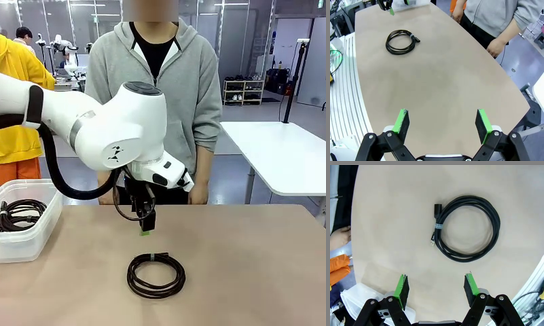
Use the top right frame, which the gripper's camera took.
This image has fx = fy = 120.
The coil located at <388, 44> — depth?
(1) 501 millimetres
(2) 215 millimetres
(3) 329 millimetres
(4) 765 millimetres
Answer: 1
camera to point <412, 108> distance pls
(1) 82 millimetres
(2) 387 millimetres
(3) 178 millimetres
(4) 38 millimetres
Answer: 2
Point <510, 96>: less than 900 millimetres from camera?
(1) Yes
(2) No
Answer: 1
